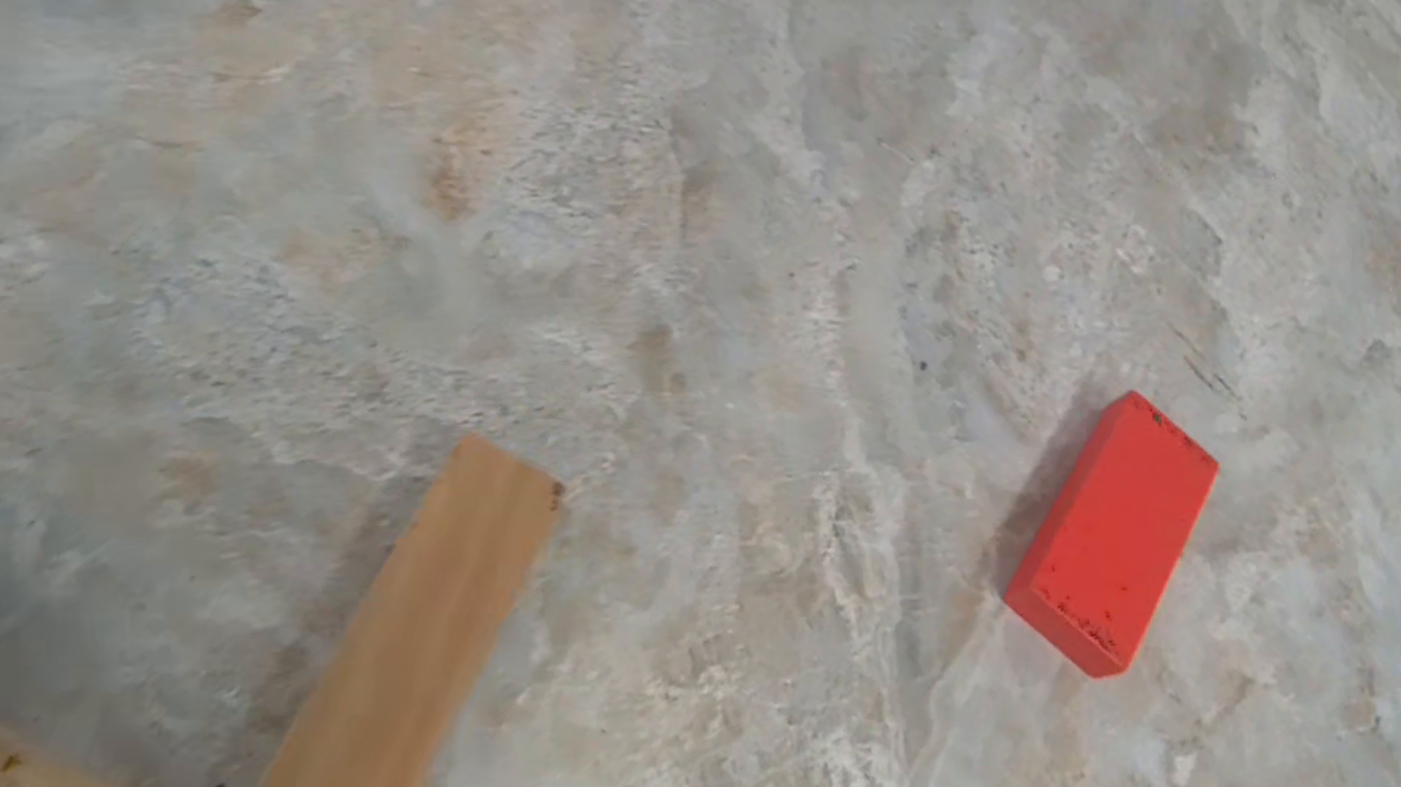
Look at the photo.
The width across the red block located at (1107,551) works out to 1.3 inches.
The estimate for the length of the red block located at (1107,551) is 2.5 inches.
